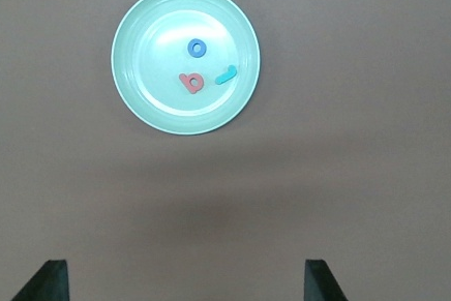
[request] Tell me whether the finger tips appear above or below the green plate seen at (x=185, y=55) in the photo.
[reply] Below.
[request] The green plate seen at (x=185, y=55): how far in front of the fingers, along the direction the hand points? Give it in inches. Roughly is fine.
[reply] 16 in.
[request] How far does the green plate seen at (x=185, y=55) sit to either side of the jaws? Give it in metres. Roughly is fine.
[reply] Left 0.03 m.
